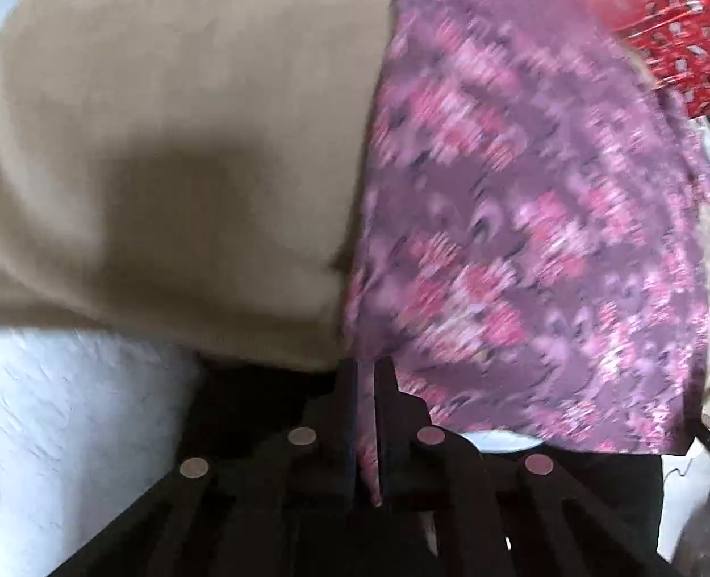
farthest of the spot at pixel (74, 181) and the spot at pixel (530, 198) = spot at pixel (530, 198)
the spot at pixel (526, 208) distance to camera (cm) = 17.4
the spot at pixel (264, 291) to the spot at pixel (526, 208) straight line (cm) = 14.4
